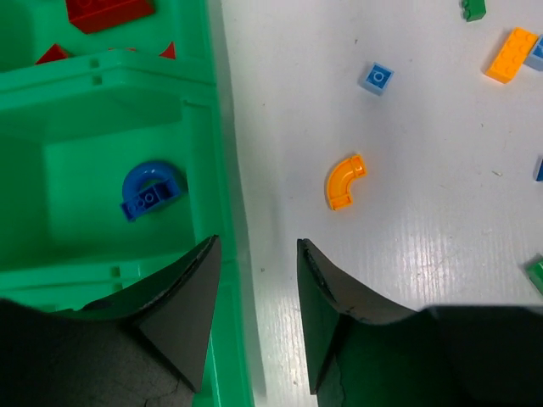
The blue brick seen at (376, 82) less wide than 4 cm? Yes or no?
Yes.
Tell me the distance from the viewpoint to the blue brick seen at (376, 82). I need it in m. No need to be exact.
0.24
